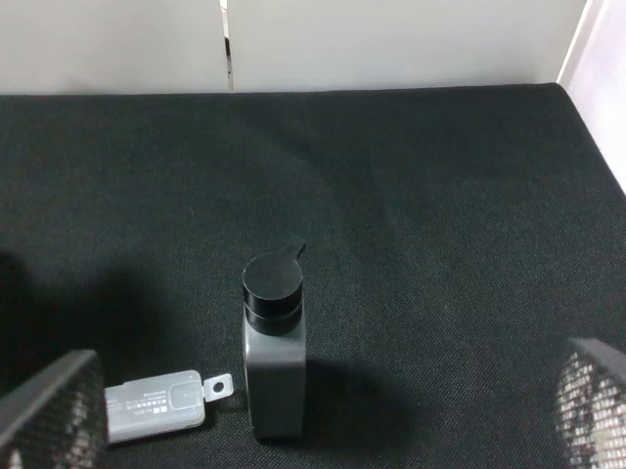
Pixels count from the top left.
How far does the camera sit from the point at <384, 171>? 0.575 meters or so.
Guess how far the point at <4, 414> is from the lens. Estimated at 0.080 meters.
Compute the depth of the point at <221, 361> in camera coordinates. Looks like 0.432 meters.
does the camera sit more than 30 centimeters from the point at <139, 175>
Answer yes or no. yes
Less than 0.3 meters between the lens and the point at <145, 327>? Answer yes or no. no
